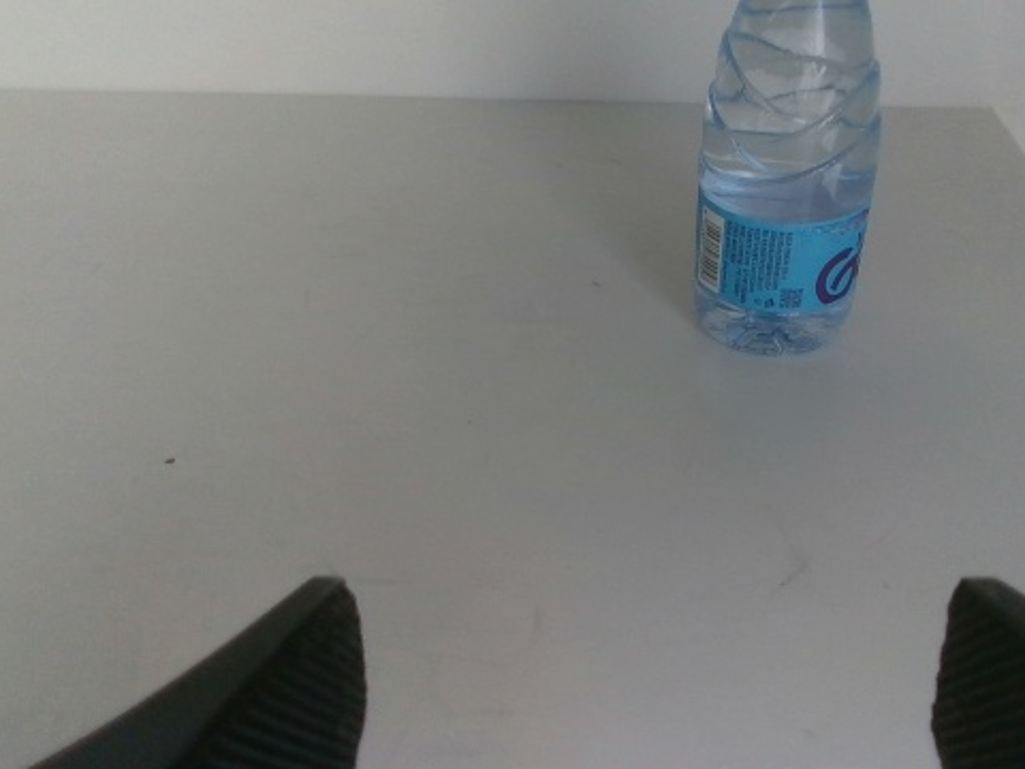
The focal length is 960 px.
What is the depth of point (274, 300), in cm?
42.9
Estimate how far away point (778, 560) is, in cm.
30.7
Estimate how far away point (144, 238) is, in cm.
47.0
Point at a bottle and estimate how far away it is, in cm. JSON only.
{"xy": [791, 110], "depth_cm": 32.9}
